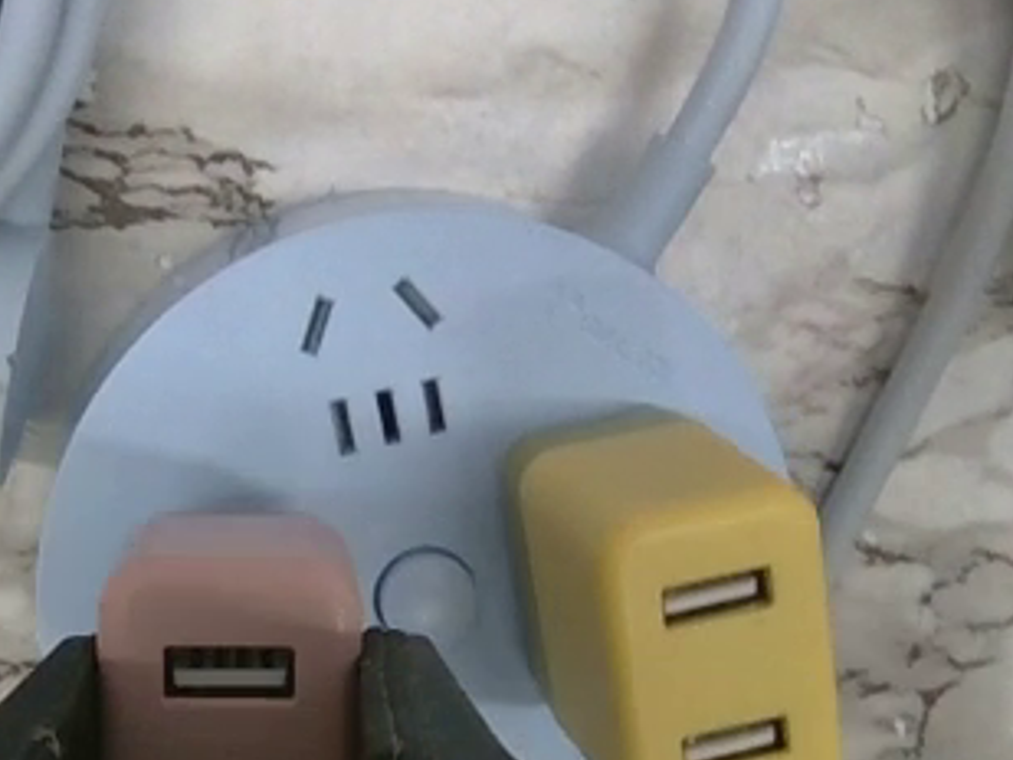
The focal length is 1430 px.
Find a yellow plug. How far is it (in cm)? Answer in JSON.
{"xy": [663, 529], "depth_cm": 15.3}
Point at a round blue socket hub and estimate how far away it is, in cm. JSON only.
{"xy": [401, 332], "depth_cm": 18.9}
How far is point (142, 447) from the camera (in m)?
0.190
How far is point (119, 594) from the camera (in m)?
0.134
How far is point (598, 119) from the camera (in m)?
0.213
